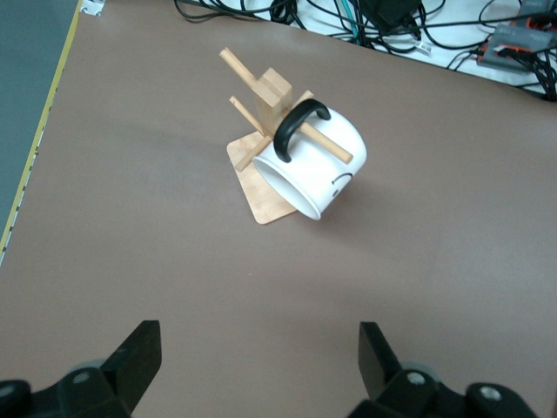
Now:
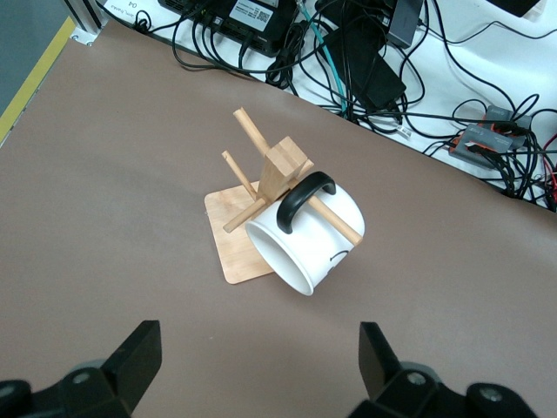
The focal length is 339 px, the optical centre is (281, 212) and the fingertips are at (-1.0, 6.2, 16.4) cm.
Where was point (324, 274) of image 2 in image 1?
[329, 199]
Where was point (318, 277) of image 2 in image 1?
[323, 202]
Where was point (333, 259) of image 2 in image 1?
[336, 182]
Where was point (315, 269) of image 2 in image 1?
[319, 194]
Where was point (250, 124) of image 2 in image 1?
[236, 63]
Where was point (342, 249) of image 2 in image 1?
[343, 172]
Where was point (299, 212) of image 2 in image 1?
[296, 140]
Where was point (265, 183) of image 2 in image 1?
[263, 119]
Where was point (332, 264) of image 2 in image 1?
[337, 188]
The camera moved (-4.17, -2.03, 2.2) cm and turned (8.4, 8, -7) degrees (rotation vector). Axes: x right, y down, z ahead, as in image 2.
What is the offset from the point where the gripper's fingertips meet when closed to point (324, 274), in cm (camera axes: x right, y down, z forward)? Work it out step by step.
In image 1: (329, 199)
Lens distortion: small
Without the rotation = (329, 199) rotated by (-8.4, -8, 7) degrees = (280, 252)
Disparity in x = 280 - 324 = -44 px
Pixels from centre = 280 - 281 = -1 px
Depth = (focal length * move right - pixels from centre * move ahead) / disparity = (339 * (-4.17) - (-1) * 2.2) / (-44) = (-1413.63 - (-2.2)) / (-44) = -1411.43 / (-44) = 32.1 cm
Right of the camera = (x - centre x) * depth / focal length = (324 - 281) * 32.1 / 339 = 4.1 cm
Down from the camera = (y - centre y) * depth / focal length = (274 - 212) * 32.1 / 339 = 5.9 cm
From the fingertips = (right, down, depth) - fingertips = (4.1, 5.9, 32.1) - (-1.0, 6.2, 16.4) = (5.1, -0.3, 15.7) cm
Is that point where the fingertips would close? no
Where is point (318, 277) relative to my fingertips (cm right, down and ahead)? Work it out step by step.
In image 1: (323, 202)
Lens distortion: small
Without the rotation = (323, 202) rotated by (-8.4, -8, 7) degrees = (273, 254)
Disparity in x = 273 - 318 = -45 px
Pixels from centre = 273 - 281 = -8 px
Depth = (focal length * move right - pixels from centre * move ahead) / disparity = (339 * (-4.17) - (-8) * 2.2) / (-45) = (-1413.63 - (-17.6)) / (-45) = -1396.03 / (-45) = 31.0 cm
Right of the camera = (x - centre x) * depth / focal length = (318 - 281) * 31.0 / 339 = 3.4 cm
Down from the camera = (y - centre y) * depth / focal length = (277 - 212) * 31.0 / 339 = 5.9 cm
From the fingertips = (right, down, depth) - fingertips = (3.4, 5.9, 31.0) - (-1.0, 6.2, 16.4) = (4.4, -0.3, 14.6) cm
Is that point where the fingertips would close? no
